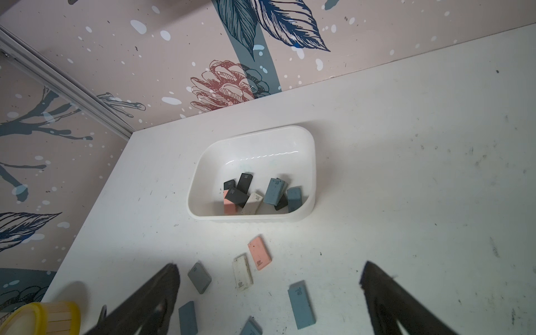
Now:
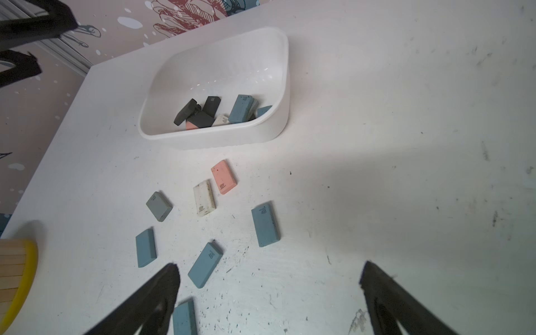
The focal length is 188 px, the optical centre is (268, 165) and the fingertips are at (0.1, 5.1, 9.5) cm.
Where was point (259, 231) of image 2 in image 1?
[296, 312]
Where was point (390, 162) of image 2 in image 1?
[410, 251]
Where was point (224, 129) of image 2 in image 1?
[263, 218]
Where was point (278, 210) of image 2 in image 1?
[311, 290]
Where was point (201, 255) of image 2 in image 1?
[242, 333]
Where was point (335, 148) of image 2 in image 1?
[359, 232]
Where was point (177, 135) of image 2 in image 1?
[221, 218]
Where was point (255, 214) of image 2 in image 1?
[291, 295]
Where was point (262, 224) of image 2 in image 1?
[299, 306]
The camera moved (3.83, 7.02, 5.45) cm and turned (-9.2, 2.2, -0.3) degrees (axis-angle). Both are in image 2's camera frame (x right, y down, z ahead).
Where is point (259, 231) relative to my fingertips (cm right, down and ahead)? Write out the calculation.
Same point in image 1: (296, 312)
Lens distortion: small, but non-square pixels can throw off triangulation
Depth by eye ≈ 23.2 cm
Right of the camera ≈ -1.2 cm
Down from the camera ≈ 7.6 cm
From the fingertips = (right, down, depth) - fingertips = (-1.2, 7.6, 23.2) - (0.1, 5.1, 9.5) = (-1.3, 2.5, 13.7) cm
Between the fingers? no
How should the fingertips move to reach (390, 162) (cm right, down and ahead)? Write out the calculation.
Same point in image 1: (410, 251)
Lens distortion: small, but non-square pixels can throw off triangulation
Depth by eye ≈ 22.0 cm
Right of the camera = (x - centre x) × depth / focal length = (390 - 268) × 22.0 / 188 = 14.3 cm
Down from the camera = (y - centre y) × depth / focal length = (162 - 165) × 22.0 / 188 = -0.4 cm
From the fingertips = (right, down, depth) - fingertips = (14.3, -0.4, 22.0) - (0.1, 5.1, 9.5) = (14.2, -5.5, 12.5) cm
Between the fingers? no
